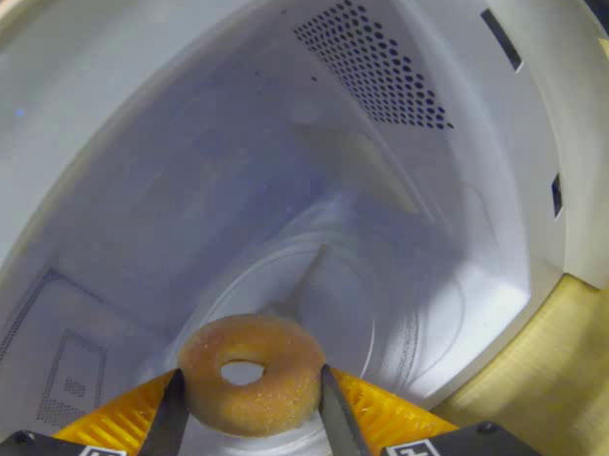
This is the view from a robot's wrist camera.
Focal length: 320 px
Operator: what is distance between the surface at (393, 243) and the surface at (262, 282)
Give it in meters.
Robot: Around 0.123 meters.
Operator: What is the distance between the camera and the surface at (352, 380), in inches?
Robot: It's 4.8 inches away.
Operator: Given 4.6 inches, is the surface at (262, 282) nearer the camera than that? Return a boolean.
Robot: false
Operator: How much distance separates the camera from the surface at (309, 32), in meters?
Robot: I'd say 0.104 meters.
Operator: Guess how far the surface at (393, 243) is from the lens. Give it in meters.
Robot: Looks like 0.223 meters.
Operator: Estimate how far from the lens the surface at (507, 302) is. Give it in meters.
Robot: 0.144 meters or so.
